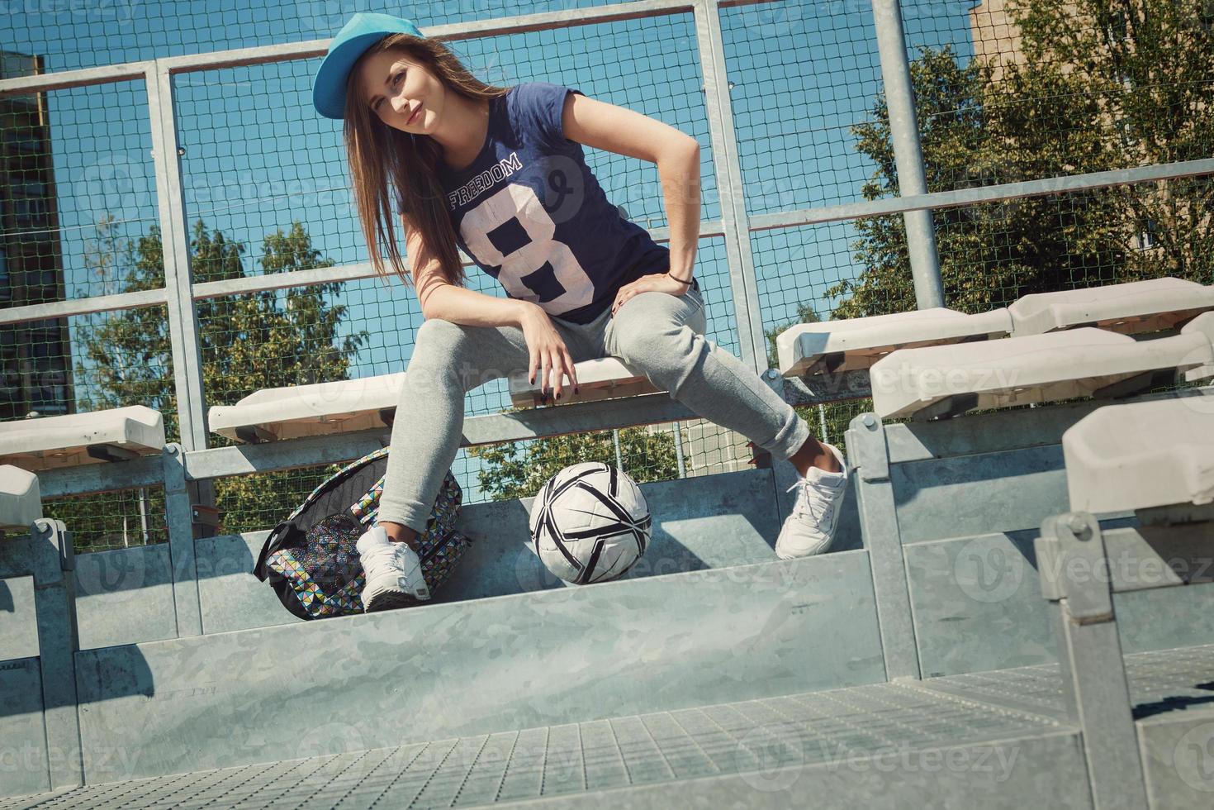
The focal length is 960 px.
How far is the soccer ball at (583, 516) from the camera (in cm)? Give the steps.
Opposite edges: (590, 461), (590, 584)
Actual size ≈ 29.4 cm
Size in the image = 584 - 461 = 123 px
Distance from the camera = focal length * actual size / size in the image = 960 * 29.4 / 123 = 229.5 cm
